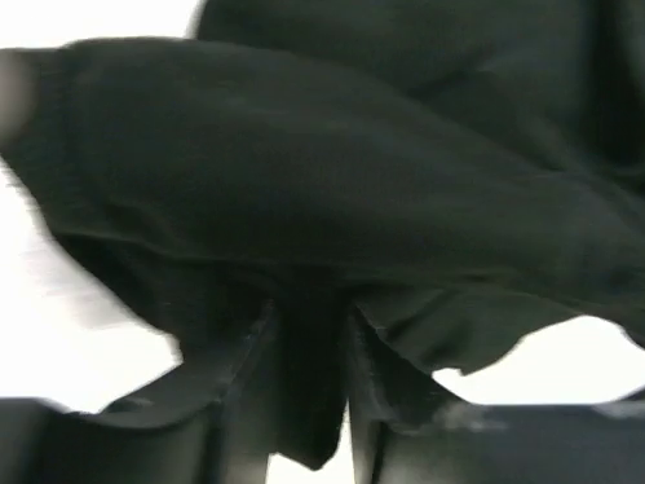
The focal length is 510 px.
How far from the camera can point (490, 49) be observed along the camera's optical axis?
15.6 cm

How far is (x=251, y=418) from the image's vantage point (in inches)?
3.64

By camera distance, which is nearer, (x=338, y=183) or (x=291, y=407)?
(x=338, y=183)

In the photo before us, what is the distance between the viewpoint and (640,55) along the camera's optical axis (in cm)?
16.1

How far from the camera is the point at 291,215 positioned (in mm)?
115

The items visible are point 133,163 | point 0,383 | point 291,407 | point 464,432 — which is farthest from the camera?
point 0,383

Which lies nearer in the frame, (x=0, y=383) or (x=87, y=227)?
(x=87, y=227)

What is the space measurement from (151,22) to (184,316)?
8.3cm

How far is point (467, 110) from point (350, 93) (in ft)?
0.139

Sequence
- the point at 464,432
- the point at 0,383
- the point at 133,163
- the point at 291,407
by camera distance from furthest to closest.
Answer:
the point at 0,383
the point at 291,407
the point at 133,163
the point at 464,432

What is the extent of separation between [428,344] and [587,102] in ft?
0.312

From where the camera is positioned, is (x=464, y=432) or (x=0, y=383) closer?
(x=464, y=432)

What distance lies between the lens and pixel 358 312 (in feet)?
0.415

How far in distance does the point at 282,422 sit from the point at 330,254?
2.09 inches

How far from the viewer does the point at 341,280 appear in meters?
0.131

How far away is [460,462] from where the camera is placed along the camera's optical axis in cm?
3.2

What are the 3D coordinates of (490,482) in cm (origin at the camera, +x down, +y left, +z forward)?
(1.5, -1.0, 3.0)

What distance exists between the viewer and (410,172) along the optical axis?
0.117 meters

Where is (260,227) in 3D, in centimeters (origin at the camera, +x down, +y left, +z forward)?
(-0.3, 1.4, 11.6)

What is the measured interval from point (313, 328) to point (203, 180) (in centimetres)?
4.8

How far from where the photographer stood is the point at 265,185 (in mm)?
114

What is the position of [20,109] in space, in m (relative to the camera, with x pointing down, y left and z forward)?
(-0.030, 0.069, 0.116)

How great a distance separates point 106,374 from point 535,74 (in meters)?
0.174
